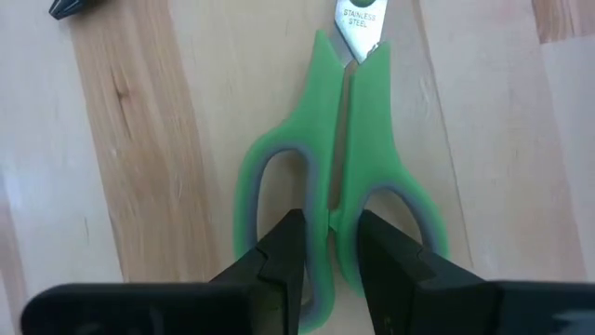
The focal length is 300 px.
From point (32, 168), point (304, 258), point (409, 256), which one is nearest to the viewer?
point (409, 256)

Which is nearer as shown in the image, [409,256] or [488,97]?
[409,256]

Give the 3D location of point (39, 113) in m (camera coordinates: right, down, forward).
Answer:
(-0.100, -0.022, 0.115)

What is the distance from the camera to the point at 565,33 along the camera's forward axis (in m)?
0.118

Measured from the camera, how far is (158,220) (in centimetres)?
11.6

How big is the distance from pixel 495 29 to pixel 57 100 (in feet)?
0.568

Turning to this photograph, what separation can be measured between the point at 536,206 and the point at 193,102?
0.140 metres

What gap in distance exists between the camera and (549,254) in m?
0.117

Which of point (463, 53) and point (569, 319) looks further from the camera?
point (463, 53)

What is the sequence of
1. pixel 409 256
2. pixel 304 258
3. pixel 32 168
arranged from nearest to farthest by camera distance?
pixel 409 256
pixel 304 258
pixel 32 168

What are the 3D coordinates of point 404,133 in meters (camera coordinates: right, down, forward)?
(0.041, -0.014, 0.117)

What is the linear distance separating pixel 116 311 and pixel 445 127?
0.388ft

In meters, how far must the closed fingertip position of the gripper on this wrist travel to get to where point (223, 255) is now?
0.042

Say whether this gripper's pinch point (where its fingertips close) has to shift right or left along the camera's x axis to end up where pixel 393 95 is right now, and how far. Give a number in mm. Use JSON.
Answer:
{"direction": "right", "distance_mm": 27}

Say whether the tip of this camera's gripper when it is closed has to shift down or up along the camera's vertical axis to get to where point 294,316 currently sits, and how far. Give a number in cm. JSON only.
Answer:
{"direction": "down", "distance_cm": 1.8}

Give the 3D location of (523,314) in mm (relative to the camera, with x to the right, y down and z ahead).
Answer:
(27, 17, 36)

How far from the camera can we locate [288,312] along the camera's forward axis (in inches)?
2.55

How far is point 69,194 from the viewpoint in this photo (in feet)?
0.378

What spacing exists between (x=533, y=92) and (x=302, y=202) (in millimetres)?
100

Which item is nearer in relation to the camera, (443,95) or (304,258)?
(304,258)

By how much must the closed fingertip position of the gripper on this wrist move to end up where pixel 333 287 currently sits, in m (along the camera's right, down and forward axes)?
(0.001, 0.021, -0.009)

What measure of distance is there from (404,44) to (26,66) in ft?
0.480

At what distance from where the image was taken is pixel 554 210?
117mm

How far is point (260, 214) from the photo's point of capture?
4.42 inches

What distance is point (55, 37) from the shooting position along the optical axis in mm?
115

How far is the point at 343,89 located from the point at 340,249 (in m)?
0.052

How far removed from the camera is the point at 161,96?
11.6cm
